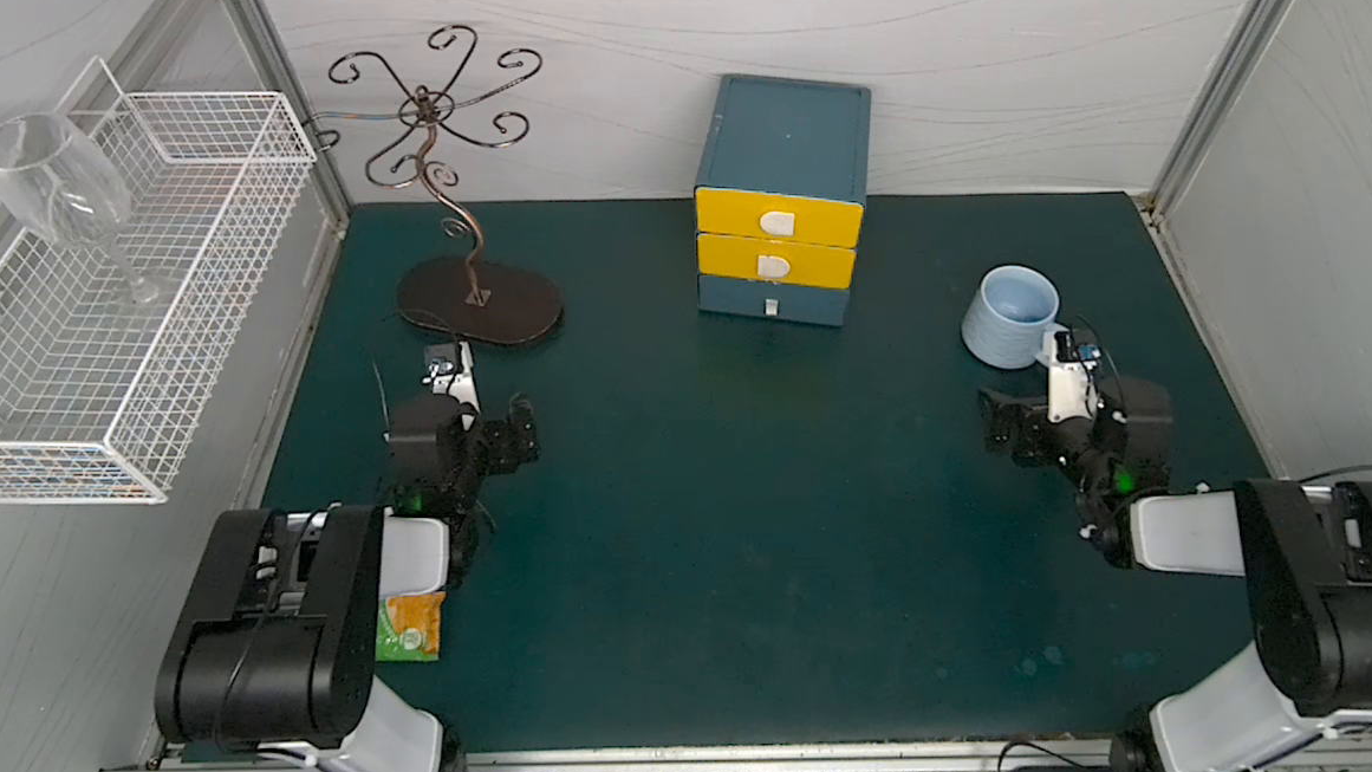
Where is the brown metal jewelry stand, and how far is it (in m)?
(452, 296), 1.107 m
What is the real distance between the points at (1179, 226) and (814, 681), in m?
0.866
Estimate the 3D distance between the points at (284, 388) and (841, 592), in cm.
73.7
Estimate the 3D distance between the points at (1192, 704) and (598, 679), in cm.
51.3
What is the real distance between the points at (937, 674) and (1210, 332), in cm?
63.6
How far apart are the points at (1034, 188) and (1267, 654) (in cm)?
83.5
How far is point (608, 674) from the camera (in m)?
0.839
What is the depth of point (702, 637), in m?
0.853
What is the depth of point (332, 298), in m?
1.121
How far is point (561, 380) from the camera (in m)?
1.108
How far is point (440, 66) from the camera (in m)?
0.920
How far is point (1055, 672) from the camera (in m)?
0.840
